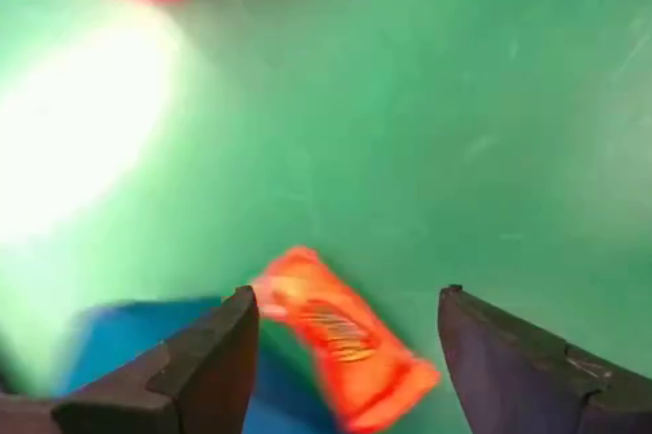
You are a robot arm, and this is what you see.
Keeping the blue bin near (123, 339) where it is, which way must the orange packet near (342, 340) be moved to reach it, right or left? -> left
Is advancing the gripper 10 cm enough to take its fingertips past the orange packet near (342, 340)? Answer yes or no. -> yes
